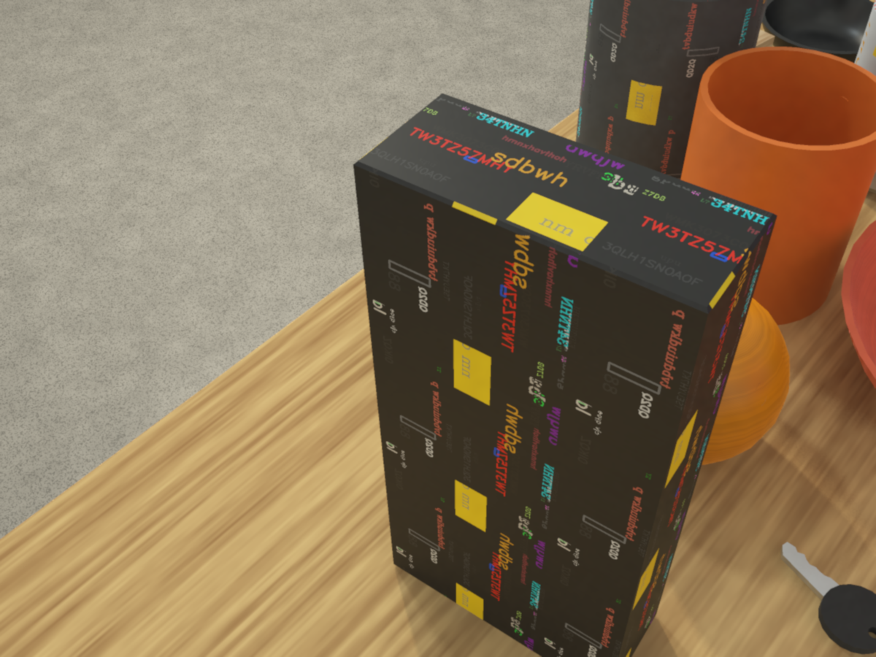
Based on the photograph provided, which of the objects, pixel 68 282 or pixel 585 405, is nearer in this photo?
pixel 585 405

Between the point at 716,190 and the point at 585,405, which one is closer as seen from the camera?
the point at 585,405

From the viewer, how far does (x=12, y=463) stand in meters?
1.475

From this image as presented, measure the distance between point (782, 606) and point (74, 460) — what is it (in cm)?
134.2

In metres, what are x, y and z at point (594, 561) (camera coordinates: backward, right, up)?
(-0.260, 0.043, -0.064)

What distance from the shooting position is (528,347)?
22.0 centimetres

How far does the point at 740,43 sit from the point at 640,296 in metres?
0.279

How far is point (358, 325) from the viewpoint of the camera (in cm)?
42.8

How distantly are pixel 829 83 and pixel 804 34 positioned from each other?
0.208 m

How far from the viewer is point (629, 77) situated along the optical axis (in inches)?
17.11

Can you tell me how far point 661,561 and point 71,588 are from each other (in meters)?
0.206

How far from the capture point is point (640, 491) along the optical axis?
0.228 meters

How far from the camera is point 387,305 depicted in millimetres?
243

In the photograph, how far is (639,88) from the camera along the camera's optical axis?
0.435 metres

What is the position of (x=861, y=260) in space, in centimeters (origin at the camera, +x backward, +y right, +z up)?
(-38.9, 17.3, 2.8)

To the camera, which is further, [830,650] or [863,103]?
[863,103]

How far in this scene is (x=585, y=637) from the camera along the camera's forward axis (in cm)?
29.1

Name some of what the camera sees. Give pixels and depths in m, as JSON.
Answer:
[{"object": "key", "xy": [838, 605], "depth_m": 0.325}, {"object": "mug", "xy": [785, 171], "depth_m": 0.364}]
